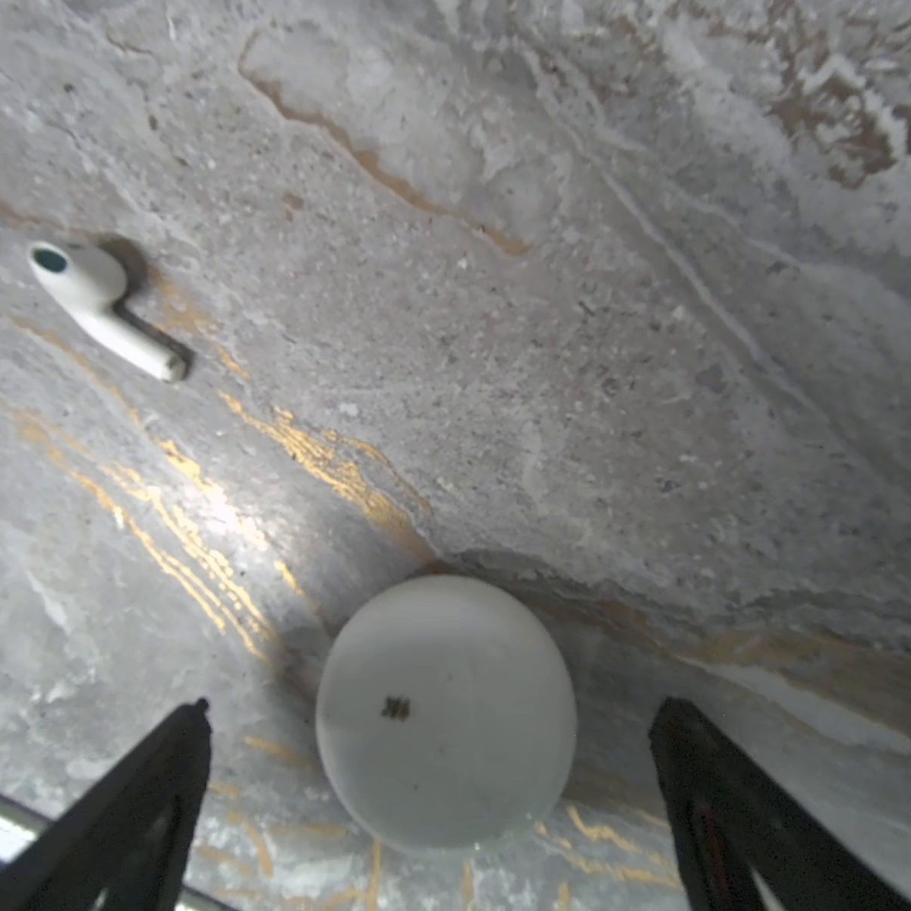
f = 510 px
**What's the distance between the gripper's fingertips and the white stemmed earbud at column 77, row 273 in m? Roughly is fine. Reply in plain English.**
Around 0.10 metres to the white stemmed earbud.

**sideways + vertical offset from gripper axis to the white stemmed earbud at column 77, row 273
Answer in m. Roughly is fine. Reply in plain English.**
Go 0.07 metres to the left and 0.07 metres up.

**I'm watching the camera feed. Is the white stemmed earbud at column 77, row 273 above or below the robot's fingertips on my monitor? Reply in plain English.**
In the photo, the white stemmed earbud at column 77, row 273 is above the robot's fingertips.

